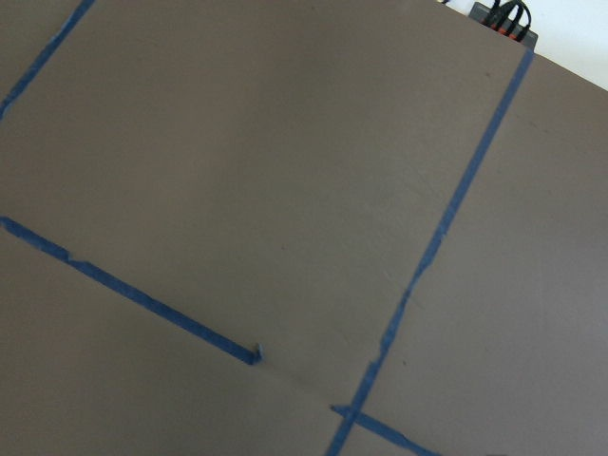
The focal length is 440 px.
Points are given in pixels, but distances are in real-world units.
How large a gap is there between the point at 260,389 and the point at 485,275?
220mm

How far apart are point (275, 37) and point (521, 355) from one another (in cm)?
36.9

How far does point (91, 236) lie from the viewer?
0.370 metres

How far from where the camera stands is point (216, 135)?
400 millimetres

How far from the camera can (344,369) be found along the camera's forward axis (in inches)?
14.37

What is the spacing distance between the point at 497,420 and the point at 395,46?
356 millimetres

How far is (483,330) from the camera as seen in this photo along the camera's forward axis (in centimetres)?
38.3

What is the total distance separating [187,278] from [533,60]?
15.87 inches

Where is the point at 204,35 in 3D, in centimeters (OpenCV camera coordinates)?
(-9.6, -18.3, 42.0)

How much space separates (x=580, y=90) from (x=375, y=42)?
0.707 feet

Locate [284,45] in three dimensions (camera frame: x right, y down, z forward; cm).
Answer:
(-2.0, -17.6, 42.6)

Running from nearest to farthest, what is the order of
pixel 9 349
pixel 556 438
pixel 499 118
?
pixel 9 349 → pixel 556 438 → pixel 499 118

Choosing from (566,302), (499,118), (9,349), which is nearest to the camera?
(9,349)

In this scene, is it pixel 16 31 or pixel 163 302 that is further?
pixel 16 31

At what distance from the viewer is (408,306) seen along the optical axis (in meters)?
0.381

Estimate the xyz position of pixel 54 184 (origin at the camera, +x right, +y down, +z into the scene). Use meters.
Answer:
(-0.215, -0.036, 0.376)

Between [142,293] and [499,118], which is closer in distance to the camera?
[142,293]

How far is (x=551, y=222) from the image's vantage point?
1.348 ft

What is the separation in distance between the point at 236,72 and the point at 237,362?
26.3 centimetres

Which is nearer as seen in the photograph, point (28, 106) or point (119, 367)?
point (119, 367)

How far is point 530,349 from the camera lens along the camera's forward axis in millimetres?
383

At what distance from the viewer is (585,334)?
1.280 ft

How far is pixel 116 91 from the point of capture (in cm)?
40.0
